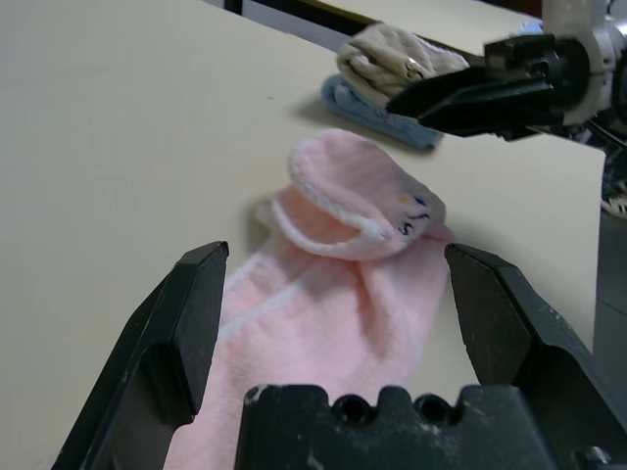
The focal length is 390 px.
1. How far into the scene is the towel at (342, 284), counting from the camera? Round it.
about 10 in
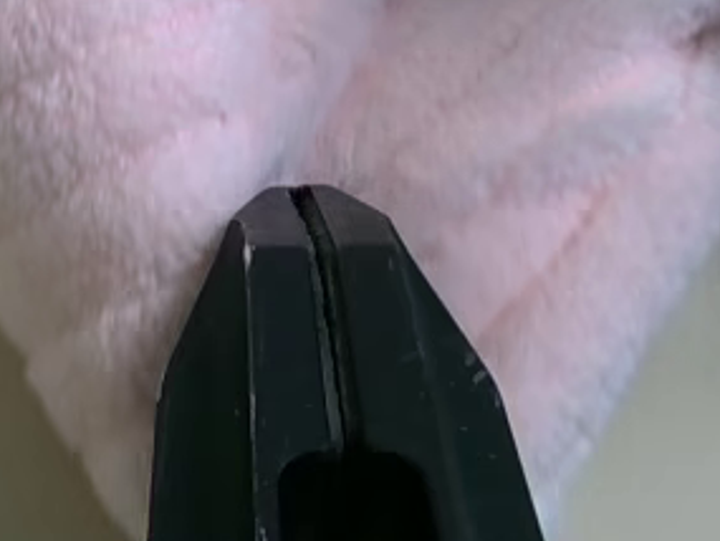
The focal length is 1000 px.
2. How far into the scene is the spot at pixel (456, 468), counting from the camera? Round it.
about 3 in
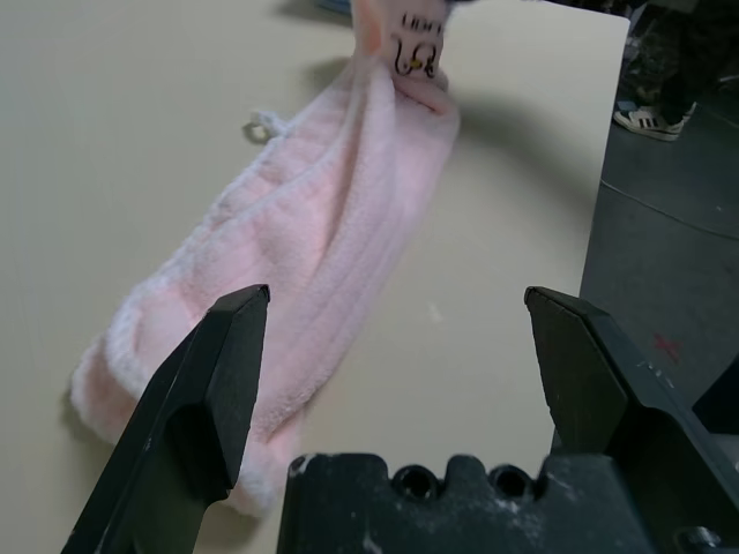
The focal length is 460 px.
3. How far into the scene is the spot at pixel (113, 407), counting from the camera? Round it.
about 8 in
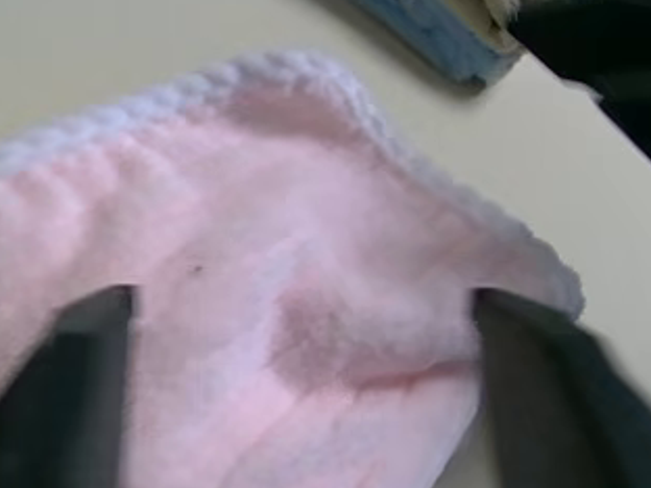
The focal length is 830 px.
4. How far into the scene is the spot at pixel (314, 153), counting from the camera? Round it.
about 9 in
